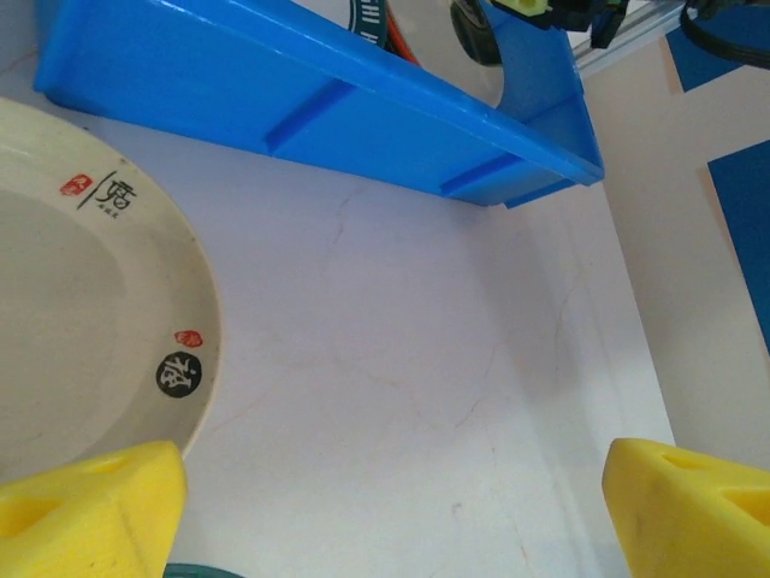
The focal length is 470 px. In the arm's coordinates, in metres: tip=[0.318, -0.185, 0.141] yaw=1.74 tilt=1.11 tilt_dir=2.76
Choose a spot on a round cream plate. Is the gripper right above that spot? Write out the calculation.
Round cream plate: pixel (111, 334)
Going straight down, the gripper lands at: (148, 481)
Gap right in the picture: about -0.024 m
Gap up in the picture: about 0.050 m
Picture right, in the arm's axes = (cos(yaw), sin(yaw)) = (cos(1.74), sin(1.74)) = (-0.168, 0.986)
Picture up, in the arm's axes = (-sin(yaw), cos(yaw)) = (-0.986, -0.168)
Move = gap right * picture right + gap up * picture up = -0.024 * (-0.168, 0.986) + 0.050 * (-0.986, -0.168) = (-0.045, -0.032) m
New position = tip + move = (0.318, -0.185) + (-0.045, -0.032) = (0.273, -0.217) m
Distance to move = sqrt((-0.045)^2 + (-0.032)^2) = 0.055 m
Lined up (within 0.02 m)? 0.055 >= 0.02, so no
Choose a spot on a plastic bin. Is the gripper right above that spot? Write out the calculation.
Plastic bin: pixel (262, 77)
Going straight down, the gripper lands at: (148, 481)
Gap right in the picture: about -0.011 m (measured in the arm's xy plane; from this camera angle, the point appears right of the landing spot)
Gap up in the picture: about 0.140 m
Picture right, in the arm's axes = (cos(yaw), sin(yaw)) = (cos(1.74), sin(1.74)) = (-0.168, 0.986)
Picture up, in the arm's axes = (-sin(yaw), cos(yaw)) = (-0.986, -0.168)
Move = gap right * picture right + gap up * picture up = -0.011 * (-0.168, 0.986) + 0.140 * (-0.986, -0.168) = (-0.136, -0.034) m
New position = tip + move = (0.318, -0.185) + (-0.136, -0.034) = (0.182, -0.219) m
Distance to move = sqrt((-0.136)^2 + (-0.034)^2) = 0.140 m
Lined up (within 0.02 m)? 0.140 >= 0.02, so no
